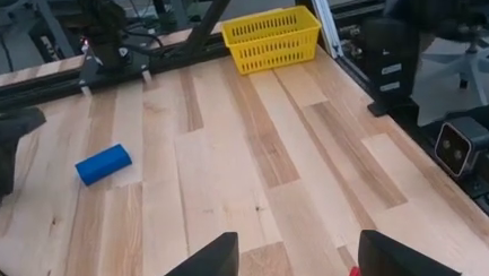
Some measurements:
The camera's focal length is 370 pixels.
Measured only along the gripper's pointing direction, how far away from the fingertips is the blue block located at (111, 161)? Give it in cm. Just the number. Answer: 34.2
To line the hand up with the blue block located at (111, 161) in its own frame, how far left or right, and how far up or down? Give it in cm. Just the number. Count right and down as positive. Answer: -21.0, 7.4
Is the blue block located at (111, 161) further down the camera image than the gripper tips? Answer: no
